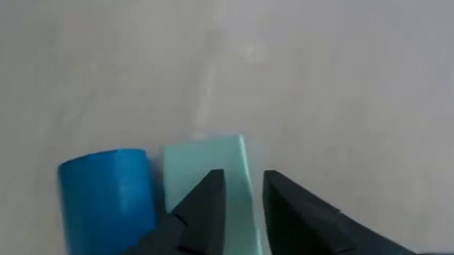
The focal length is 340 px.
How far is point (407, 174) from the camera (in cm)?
11.8
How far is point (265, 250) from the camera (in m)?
0.109
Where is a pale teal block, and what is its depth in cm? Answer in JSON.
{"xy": [194, 158], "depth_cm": 10.7}
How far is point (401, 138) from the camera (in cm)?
12.0
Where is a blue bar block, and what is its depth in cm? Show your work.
Position in the image: (109, 211)
Endpoints: (62, 210), (152, 199)
Size in pixels = sqrt((152 - 62)^2 + (210 - 199)^2) = 91 px
Actual size ≈ 2.6 cm
Distance = focal length * actual size / size in pixels = 340 * 2.6 / 91 = 9.7 cm
